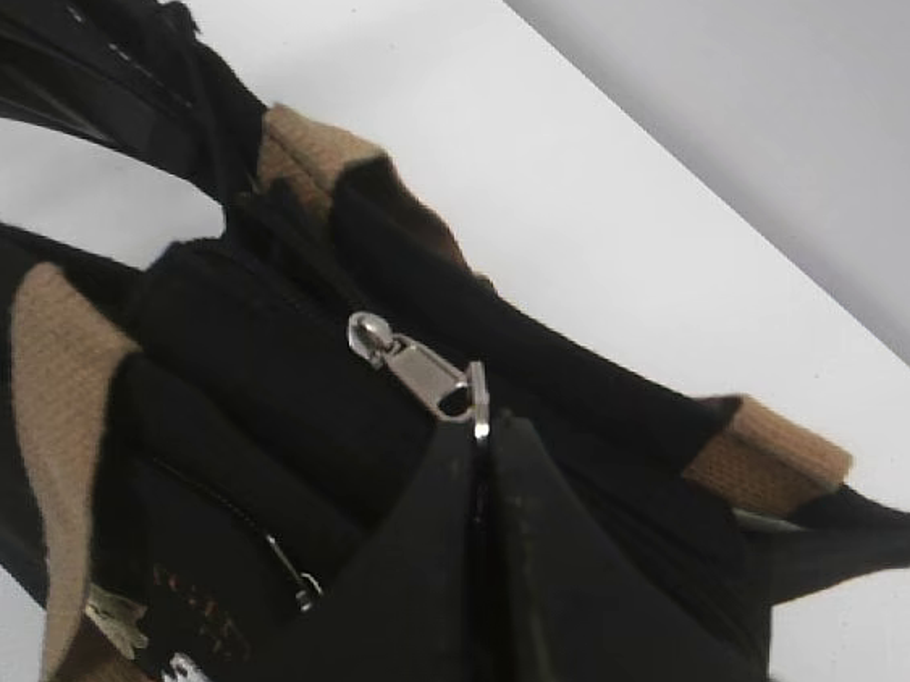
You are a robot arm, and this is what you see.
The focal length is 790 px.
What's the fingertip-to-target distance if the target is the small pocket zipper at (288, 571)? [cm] 6.8 cm
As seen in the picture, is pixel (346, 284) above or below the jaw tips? above
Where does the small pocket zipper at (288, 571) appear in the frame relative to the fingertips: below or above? below
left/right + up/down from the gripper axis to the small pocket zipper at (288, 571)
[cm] 4.1 cm left / 4.3 cm down
